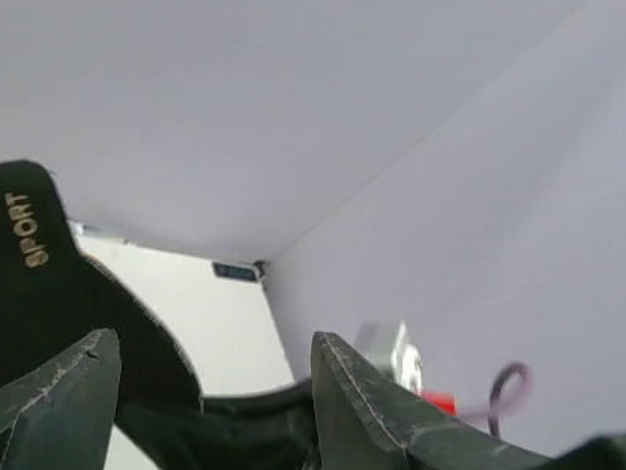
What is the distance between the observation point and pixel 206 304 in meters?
1.004

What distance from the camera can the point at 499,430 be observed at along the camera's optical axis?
853 millimetres

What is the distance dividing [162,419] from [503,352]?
2.170ft

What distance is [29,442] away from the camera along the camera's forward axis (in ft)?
0.259

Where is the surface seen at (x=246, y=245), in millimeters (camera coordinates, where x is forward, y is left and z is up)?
(1134, 129, -21)

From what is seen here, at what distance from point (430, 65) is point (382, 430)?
85.8cm

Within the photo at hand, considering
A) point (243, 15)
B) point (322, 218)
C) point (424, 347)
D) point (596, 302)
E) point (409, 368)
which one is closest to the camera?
point (409, 368)

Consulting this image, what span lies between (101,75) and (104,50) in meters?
0.038

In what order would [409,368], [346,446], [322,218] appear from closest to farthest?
[346,446], [409,368], [322,218]

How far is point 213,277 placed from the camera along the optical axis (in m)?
1.063

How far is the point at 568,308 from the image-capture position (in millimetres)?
831

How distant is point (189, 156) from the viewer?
0.871 meters

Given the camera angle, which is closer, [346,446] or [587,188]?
[346,446]

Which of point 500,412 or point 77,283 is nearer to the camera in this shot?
point 77,283

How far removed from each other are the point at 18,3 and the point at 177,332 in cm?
52.2

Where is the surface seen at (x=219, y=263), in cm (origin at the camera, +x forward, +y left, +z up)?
(109.5, 17.5, -5.4)

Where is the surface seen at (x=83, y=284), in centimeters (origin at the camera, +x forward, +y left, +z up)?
(30.9, 12.5, -2.7)

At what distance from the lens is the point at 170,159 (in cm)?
85.9

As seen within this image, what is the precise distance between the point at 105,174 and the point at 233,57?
10.15 inches

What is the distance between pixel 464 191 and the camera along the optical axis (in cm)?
96.4

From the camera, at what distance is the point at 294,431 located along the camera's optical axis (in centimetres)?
30.3

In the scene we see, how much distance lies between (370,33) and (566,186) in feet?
1.120
